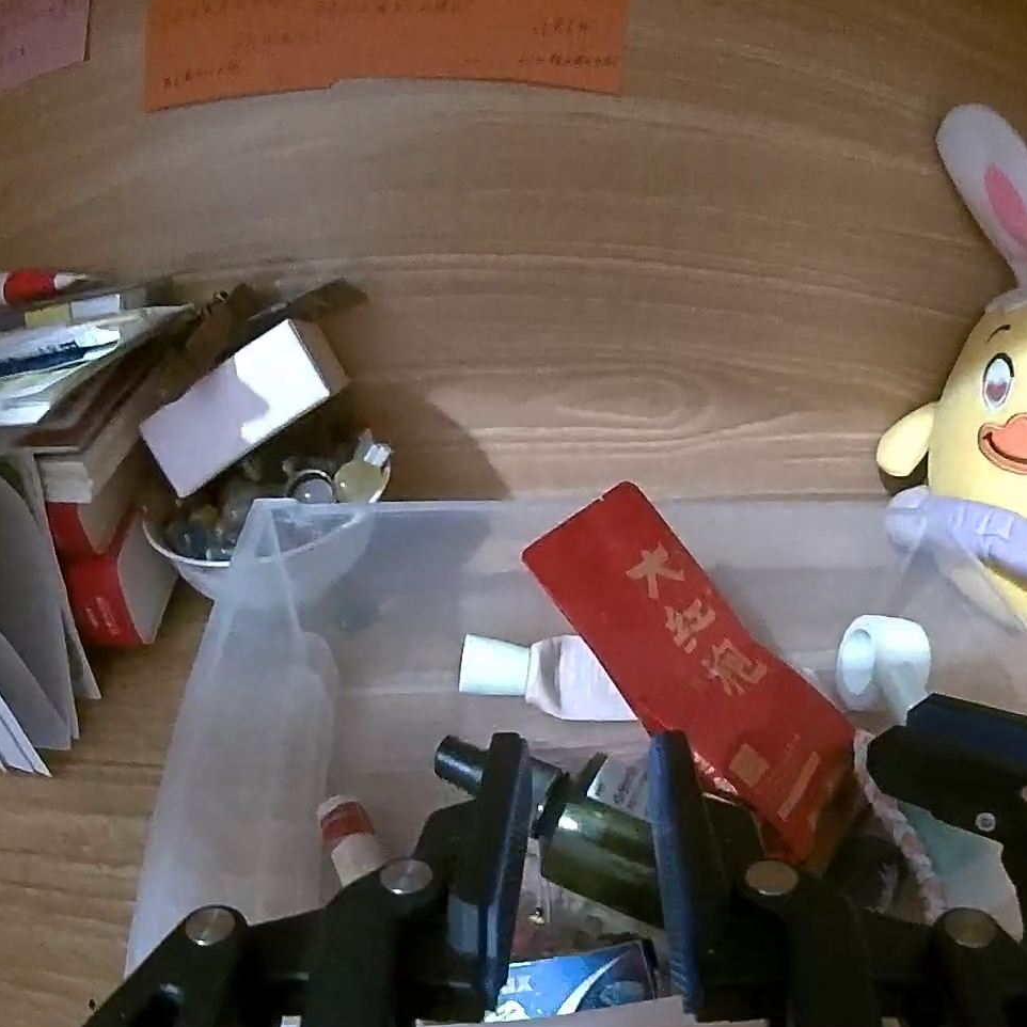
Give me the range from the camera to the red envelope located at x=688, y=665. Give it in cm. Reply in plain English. Approximately 19.8 cm.
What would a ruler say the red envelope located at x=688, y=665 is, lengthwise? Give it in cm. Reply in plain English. Estimated 11.8 cm.
